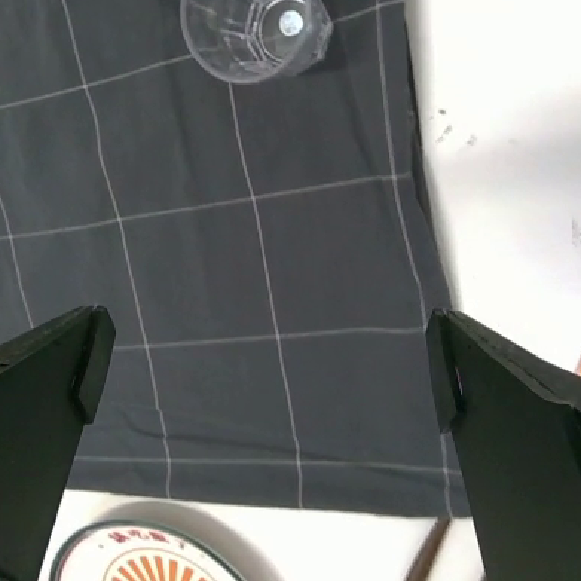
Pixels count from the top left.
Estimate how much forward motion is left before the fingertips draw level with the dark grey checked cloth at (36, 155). 219 mm.
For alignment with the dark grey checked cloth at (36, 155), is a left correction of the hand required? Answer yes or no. Yes.
